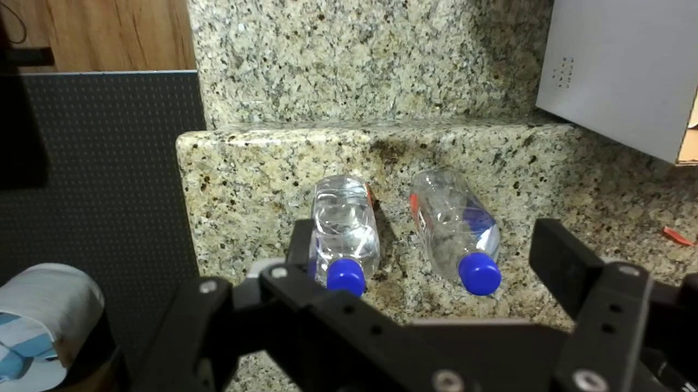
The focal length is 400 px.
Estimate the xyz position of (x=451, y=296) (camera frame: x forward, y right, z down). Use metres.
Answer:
(0.529, 0.133, 0.133)

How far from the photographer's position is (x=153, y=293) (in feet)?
5.451

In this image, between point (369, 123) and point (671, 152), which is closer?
point (671, 152)

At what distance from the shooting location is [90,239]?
155.9 centimetres

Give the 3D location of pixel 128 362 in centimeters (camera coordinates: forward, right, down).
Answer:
(177.9, -99.2, 73.8)

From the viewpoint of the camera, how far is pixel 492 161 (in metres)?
0.460

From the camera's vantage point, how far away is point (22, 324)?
1.398 m

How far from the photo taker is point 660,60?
1.083 feet

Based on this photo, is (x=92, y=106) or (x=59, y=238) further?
(x=59, y=238)

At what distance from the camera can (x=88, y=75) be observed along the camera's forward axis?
1.333m

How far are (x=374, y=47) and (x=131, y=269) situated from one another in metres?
1.510

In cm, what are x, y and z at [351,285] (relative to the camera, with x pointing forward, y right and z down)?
(30.8, 0.0, 6.8)

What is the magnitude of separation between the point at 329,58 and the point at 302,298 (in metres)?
0.473

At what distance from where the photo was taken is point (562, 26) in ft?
1.584

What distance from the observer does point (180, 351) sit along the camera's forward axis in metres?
0.086

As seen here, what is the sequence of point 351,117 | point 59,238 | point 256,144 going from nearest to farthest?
point 256,144 → point 351,117 → point 59,238

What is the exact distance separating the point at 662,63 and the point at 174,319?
401mm

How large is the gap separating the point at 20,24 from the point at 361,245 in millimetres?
1530

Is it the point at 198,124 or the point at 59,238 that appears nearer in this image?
the point at 198,124

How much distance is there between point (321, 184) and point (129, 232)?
1393mm

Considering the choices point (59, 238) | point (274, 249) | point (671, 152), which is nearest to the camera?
point (671, 152)

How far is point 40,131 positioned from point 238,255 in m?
1.339

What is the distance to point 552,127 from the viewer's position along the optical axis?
45.7 centimetres
